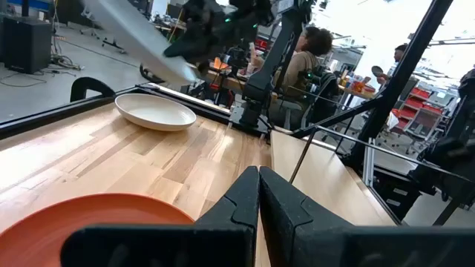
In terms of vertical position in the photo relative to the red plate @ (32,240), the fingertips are further up.
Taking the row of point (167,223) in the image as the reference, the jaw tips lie above it.
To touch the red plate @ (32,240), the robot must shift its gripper 207mm to the left, 116mm down and 81mm forward.
